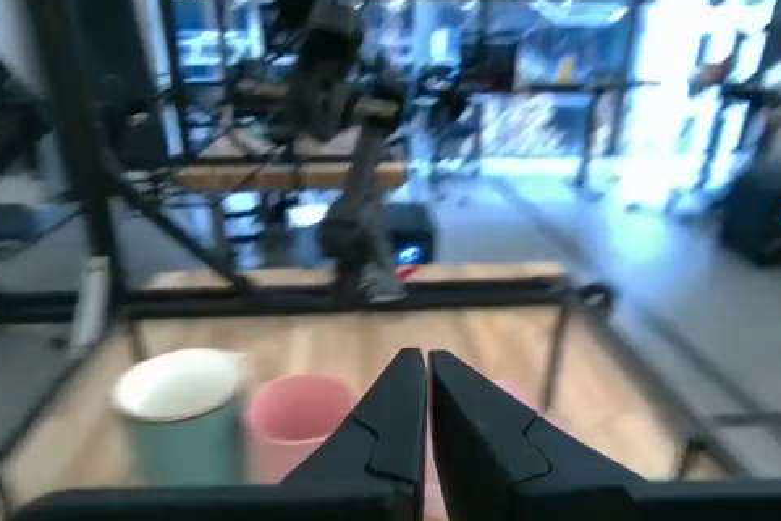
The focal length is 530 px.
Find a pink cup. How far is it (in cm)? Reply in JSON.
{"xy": [298, 405], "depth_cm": 41.6}
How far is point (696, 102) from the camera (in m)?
4.120
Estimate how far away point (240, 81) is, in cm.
53.5
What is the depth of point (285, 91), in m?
0.535
